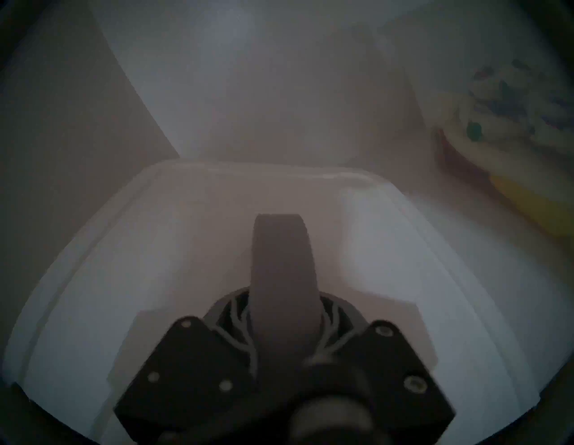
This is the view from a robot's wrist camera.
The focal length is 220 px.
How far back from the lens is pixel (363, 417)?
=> About 0.043 m.
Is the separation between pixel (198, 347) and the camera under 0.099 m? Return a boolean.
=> True
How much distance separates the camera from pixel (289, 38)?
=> About 0.375 m.
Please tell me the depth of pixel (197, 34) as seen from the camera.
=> About 0.347 m.
